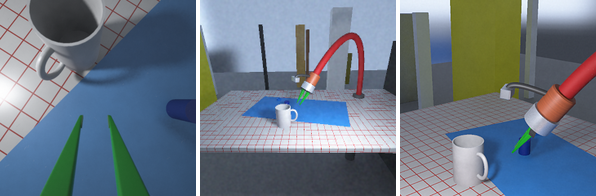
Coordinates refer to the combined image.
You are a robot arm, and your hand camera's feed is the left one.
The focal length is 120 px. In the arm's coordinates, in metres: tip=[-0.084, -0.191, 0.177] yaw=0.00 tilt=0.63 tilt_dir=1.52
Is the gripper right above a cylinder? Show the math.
Cylinder: at (187, 110)
Spot straight below the gripper: (93, 109)
Gap right in the picture ≈ 0.139 m
Gap up in the picture ≈ 0.003 m
Picture right, in the arm's axes = (cos(yaw), sin(yaw)) = (cos(0.00), sin(0.00)) = (1.000, 0.000)
Picture up, in the arm's axes = (-sin(yaw), cos(yaw)) = (0.000, 1.000)
Move = gap right × picture right + gap up × picture up = 0.139 × (1.000, 0.000) + 0.003 × (0.000, 1.000) = (0.139, 0.003) m
New position = tip + move = (-0.084, -0.191) + (0.139, 0.003) = (0.055, -0.188) m
Distance to move = √(0.139² + 0.003²) = 0.139 m
Lined up (within 0.02 m)? 0.139 ≥ 0.02, so no
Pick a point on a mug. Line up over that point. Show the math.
Mug: at (66, 22)
Spot straight below the gripper: (93, 109)
Gap right in the picture ≈ -0.046 m
Gap up in the picture ≈ 0.145 m
Picture right, in the arm's axes = (cos(yaw), sin(yaw)) = (cos(0.00), sin(0.00)) = (1.000, 0.000)
Picture up, in the arm's axes = (-sin(yaw), cos(yaw)) = (0.000, 1.000)
Move = gap right × picture right + gap up × picture up = -0.046 × (1.000, 0.000) + 0.145 × (0.000, 1.000) = (-0.046, 0.145) m
New position = tip + move = (-0.084, -0.191) + (-0.046, 0.145) = (-0.130, -0.046) m
Distance to move = √((-0.046)² + 0.145²) = 0.152 m
Already lined up (within 0.02 m)? 0.152 ≥ 0.02, so no
